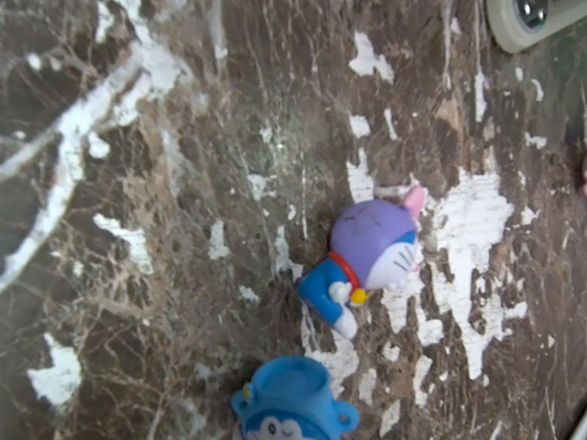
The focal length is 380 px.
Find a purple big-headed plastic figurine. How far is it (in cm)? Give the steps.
Position in the image: (372, 261)
Edges: (314, 308), (424, 197)
Size in the image = sqrt((424 - 314)**2 + (308 - 197)**2) = 156 px
Actual size ~ 4.9 cm
Depth = focal length * actual size / size in the image = 380 * 4.9 / 156 = 11.9 cm
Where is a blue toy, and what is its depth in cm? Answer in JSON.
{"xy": [292, 422], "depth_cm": 10.3}
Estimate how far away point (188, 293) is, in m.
0.115
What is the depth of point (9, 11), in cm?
9.2
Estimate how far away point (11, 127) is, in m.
0.093
